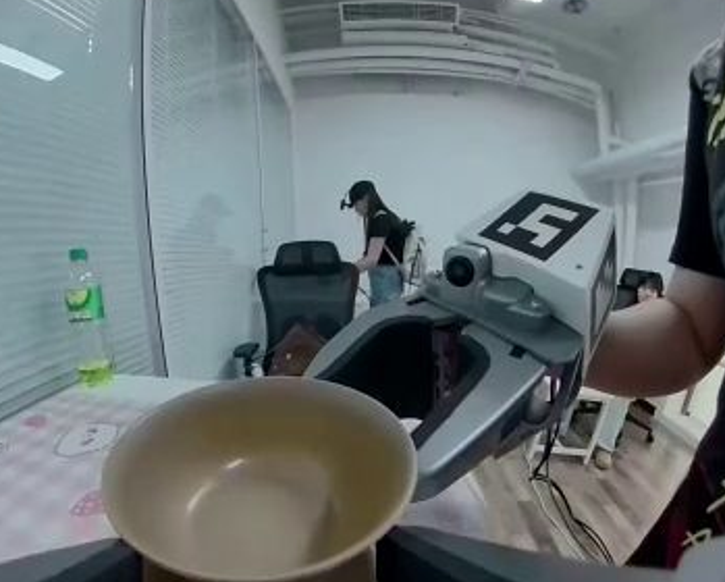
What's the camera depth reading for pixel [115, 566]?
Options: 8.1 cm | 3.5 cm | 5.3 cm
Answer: 3.5 cm
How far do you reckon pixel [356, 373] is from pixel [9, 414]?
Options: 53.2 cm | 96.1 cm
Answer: 53.2 cm
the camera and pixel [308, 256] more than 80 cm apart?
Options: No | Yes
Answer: Yes
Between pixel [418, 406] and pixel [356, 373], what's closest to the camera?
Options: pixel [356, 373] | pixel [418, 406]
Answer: pixel [356, 373]
